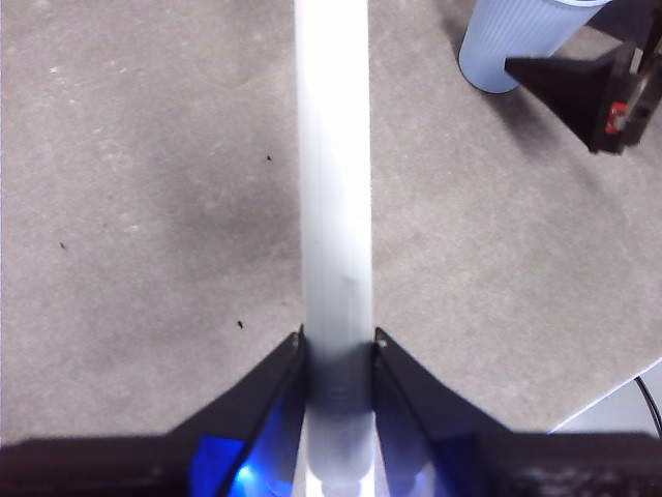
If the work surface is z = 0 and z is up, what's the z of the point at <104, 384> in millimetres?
around 0 mm

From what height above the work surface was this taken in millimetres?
around 310 mm

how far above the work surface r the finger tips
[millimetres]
around 176 mm

